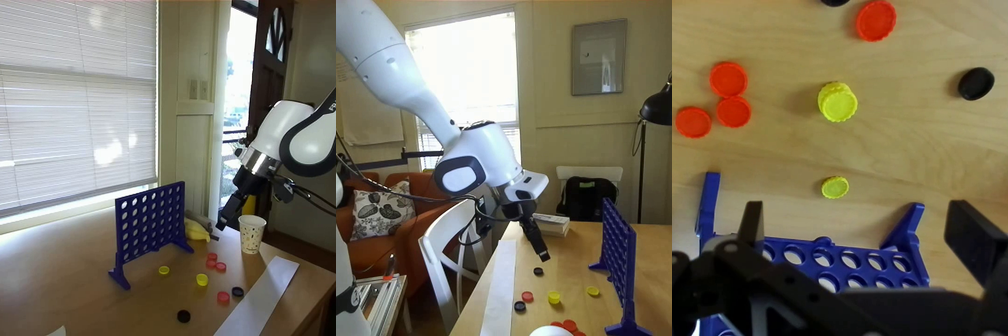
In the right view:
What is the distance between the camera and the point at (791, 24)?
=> Roughly 26.9 centimetres from the viewpoint.
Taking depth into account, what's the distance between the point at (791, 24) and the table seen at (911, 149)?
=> ~19.5 centimetres
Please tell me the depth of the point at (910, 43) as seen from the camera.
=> Maybe 30.5 centimetres.
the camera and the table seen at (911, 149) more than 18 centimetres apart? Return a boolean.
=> true
